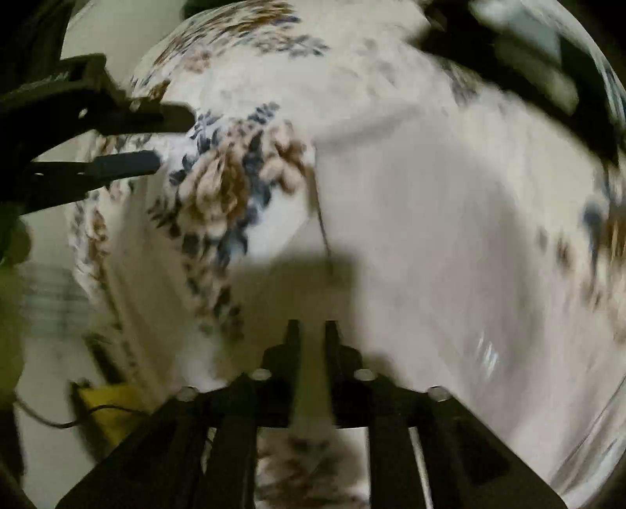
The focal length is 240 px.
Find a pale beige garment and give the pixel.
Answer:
[430,204]

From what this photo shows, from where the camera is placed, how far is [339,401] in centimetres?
6.5

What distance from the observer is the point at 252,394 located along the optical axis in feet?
0.212

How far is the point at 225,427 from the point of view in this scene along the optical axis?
0.050 meters
